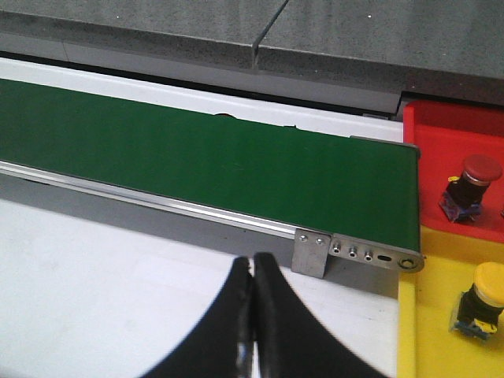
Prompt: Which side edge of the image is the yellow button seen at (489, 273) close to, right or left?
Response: Right

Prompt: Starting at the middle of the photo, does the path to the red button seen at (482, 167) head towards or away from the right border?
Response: Towards

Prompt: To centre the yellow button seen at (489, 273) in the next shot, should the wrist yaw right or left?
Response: Right

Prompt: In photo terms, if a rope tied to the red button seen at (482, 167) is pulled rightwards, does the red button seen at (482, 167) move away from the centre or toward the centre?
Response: Away from the centre

